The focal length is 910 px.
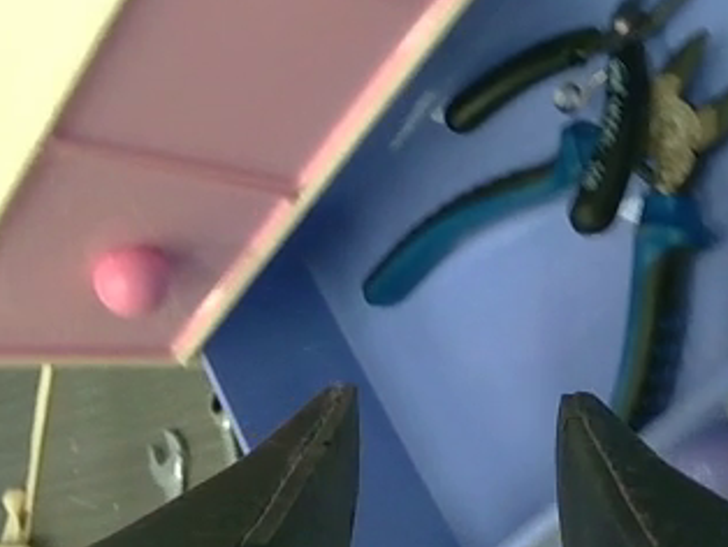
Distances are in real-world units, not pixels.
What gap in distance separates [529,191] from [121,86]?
126mm

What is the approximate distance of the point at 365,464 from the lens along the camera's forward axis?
30.9 centimetres

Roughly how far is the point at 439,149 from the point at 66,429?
1.452 feet

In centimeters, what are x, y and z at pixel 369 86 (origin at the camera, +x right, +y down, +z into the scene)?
(0.2, -4.9, 24.3)

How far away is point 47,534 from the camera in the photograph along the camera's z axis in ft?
2.21

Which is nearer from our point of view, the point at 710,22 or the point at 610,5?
the point at 710,22

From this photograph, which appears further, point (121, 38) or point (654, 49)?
point (654, 49)

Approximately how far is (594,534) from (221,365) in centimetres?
21.5

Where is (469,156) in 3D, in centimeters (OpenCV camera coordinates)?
(3.7, -4.1, 31.7)

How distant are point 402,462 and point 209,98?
0.16m

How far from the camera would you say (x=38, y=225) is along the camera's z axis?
229 mm

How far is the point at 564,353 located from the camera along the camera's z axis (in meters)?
0.28

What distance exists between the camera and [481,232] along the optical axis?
0.31 m

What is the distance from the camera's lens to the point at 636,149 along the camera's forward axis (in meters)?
0.24

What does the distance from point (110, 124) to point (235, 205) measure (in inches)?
1.92

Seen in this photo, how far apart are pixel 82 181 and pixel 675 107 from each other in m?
0.16

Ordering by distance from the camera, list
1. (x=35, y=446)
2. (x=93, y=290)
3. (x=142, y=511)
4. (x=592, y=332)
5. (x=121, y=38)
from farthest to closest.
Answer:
(x=35, y=446) → (x=142, y=511) → (x=592, y=332) → (x=93, y=290) → (x=121, y=38)

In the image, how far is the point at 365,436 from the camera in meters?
0.32

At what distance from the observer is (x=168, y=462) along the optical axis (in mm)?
571

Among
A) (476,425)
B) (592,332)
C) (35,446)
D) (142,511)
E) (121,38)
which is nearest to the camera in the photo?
(121,38)

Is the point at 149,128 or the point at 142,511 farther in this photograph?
the point at 142,511

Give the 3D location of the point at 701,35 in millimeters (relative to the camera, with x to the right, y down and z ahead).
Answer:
(93, -65, 243)

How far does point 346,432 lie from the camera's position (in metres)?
0.13
